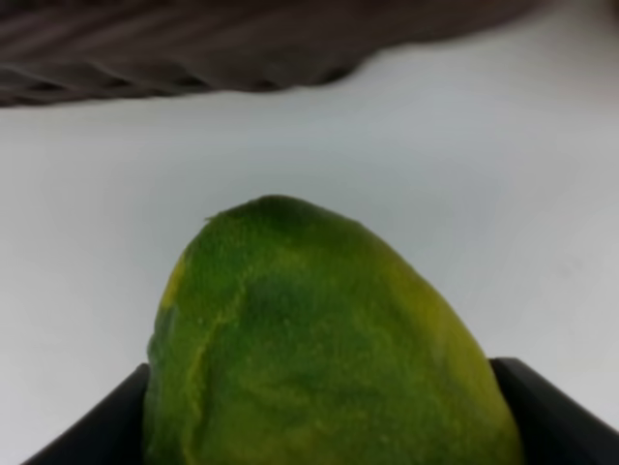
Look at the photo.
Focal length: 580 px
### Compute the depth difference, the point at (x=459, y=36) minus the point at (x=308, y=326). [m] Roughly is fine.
Approximately 0.10 m.

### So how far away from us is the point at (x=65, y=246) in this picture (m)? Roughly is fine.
Approximately 0.17 m.

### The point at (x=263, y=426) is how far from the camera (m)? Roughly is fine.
Approximately 0.07 m.

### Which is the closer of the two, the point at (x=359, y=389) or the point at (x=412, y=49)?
The point at (x=359, y=389).

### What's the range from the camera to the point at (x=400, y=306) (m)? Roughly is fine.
Approximately 0.07 m.

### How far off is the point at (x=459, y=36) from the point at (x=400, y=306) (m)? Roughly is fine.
Approximately 0.12 m.

